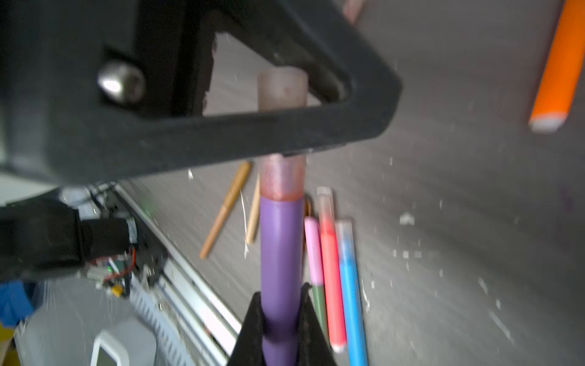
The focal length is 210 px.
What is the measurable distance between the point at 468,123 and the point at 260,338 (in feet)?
0.680

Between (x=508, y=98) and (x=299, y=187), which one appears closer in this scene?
(x=299, y=187)

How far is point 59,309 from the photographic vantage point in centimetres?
46.6

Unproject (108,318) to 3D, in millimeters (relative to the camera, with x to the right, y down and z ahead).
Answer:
(-311, 228, 370)

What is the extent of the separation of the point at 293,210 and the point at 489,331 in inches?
7.73

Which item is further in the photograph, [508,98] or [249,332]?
[508,98]

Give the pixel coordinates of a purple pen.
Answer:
(280, 247)

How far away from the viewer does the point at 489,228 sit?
15.4 centimetres

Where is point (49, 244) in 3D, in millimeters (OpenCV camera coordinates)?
(-274, 66, 242)

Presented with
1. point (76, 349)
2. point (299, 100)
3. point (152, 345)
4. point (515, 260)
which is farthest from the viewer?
point (76, 349)

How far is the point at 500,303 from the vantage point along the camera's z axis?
149 millimetres

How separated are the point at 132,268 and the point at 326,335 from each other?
0.312m

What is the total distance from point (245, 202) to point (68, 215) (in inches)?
9.29

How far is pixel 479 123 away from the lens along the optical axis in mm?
161

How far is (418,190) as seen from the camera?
0.577 ft

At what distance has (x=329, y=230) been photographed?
196 millimetres

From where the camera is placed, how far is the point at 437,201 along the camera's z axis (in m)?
0.169

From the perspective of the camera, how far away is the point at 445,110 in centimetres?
17.1
